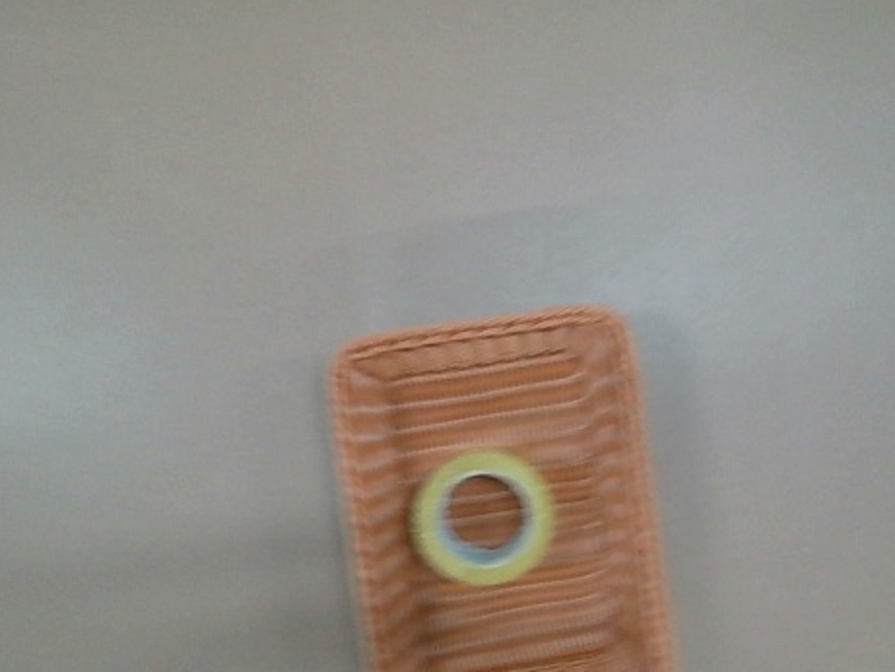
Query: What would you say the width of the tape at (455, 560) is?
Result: ~118 millimeters
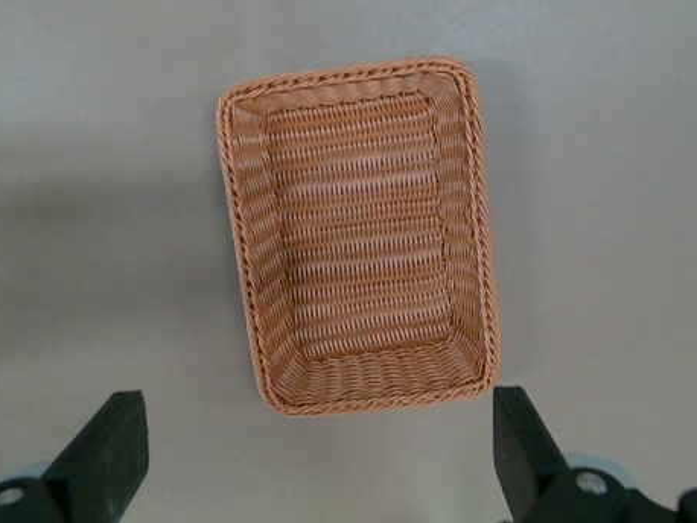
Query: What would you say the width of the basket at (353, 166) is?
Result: ~242 millimeters
